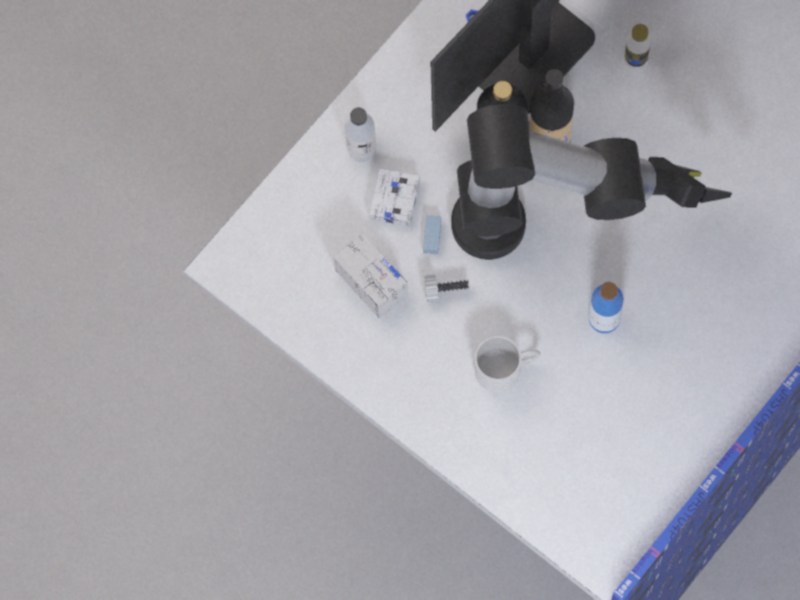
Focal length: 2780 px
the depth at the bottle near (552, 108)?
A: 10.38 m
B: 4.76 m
B
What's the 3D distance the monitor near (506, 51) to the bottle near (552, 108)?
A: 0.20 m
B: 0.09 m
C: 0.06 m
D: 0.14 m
A
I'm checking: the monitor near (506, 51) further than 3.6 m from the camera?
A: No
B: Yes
B
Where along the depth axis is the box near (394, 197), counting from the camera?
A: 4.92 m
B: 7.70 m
A
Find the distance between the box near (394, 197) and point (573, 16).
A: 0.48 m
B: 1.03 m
A
